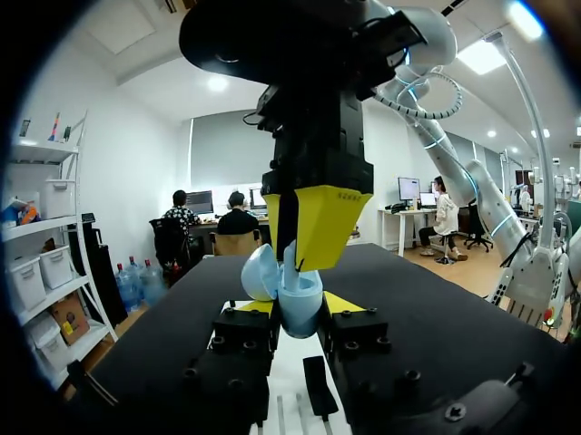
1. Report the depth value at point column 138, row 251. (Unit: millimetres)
roughly 1706 mm
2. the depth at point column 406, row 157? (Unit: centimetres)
roughly 280.4 cm
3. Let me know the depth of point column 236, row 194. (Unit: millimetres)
roughly 1873 mm
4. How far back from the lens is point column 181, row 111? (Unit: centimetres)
roughly 221.0 cm
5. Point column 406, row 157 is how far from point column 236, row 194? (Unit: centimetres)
roughly 277.9 cm
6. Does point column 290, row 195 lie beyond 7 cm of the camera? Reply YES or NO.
YES
